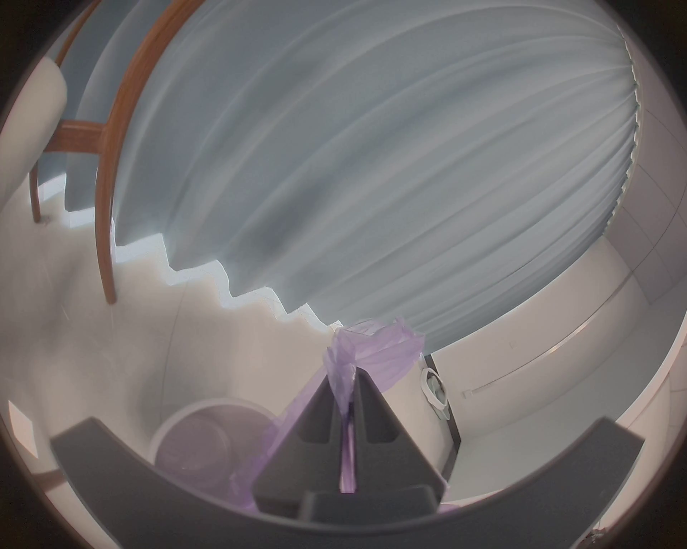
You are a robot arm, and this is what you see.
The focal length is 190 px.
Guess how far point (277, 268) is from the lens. ~521 mm
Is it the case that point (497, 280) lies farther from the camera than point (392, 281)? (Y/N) Y
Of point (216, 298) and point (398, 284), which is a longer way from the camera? Point (398, 284)
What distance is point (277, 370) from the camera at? ~533 mm
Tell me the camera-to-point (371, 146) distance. ~297 mm
